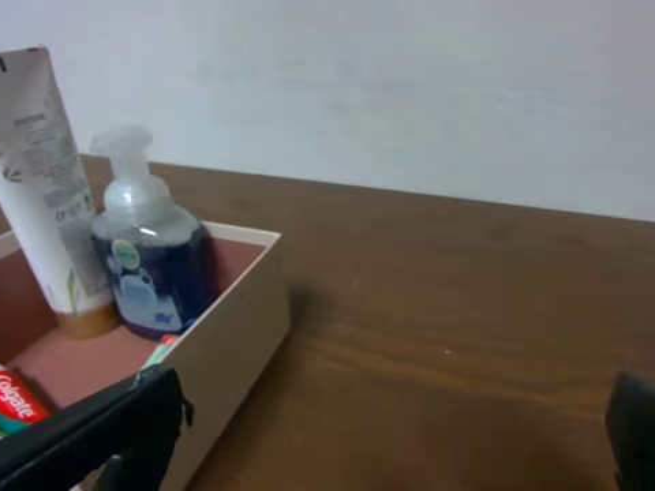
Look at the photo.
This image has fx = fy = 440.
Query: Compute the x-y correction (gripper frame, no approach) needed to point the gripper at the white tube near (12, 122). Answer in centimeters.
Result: left 23.9 cm / up 2.6 cm
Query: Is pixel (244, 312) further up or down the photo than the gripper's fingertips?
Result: up
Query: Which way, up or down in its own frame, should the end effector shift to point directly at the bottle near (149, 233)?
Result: down
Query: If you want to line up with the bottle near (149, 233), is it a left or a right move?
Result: left
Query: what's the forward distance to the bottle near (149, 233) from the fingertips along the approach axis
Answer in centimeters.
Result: around 19.9 cm
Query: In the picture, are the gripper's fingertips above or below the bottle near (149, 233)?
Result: below
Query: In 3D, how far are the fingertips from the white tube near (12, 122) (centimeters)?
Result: around 31.9 cm
